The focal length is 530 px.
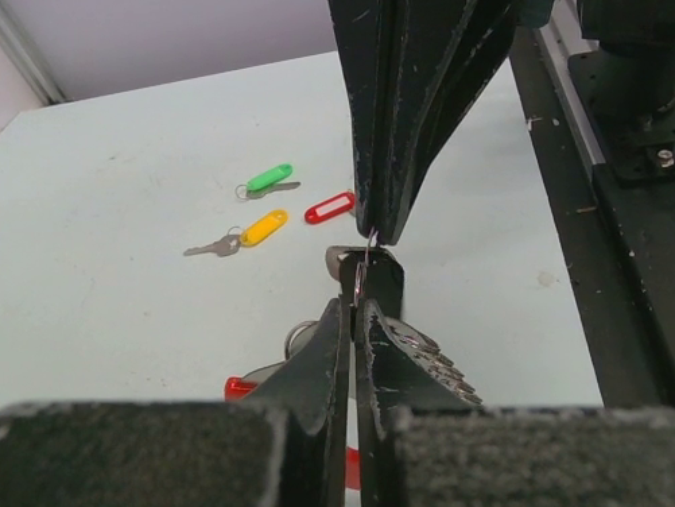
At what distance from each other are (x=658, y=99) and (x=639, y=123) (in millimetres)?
22

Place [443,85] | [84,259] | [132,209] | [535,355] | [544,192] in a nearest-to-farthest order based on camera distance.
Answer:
[443,85]
[535,355]
[544,192]
[84,259]
[132,209]

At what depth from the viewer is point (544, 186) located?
0.431 m

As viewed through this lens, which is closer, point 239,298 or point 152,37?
point 239,298

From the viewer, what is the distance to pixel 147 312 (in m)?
0.434

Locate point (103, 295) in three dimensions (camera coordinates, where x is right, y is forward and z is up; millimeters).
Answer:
(-202, 461, -36)

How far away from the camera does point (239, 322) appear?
400mm

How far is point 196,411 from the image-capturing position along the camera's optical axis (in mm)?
35

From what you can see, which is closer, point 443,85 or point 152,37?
point 443,85

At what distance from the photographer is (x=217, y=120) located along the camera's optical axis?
0.633 m

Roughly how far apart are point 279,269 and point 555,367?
0.220 meters

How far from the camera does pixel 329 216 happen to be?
456mm

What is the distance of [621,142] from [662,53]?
0.070m

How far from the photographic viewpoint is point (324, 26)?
0.738 m

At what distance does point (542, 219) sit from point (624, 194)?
2.45 inches

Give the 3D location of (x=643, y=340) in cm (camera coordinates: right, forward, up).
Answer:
(18.6, 31.1, -5.3)

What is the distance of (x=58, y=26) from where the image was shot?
78.1cm

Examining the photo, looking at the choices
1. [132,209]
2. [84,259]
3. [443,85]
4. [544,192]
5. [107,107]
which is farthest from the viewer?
[107,107]

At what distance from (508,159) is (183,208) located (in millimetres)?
310

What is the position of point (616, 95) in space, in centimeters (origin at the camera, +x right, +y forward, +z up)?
(22.8, 41.7, 13.0)

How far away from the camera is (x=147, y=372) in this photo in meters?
0.389

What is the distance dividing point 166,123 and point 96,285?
0.266 metres

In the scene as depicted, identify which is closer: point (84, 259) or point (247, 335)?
point (247, 335)
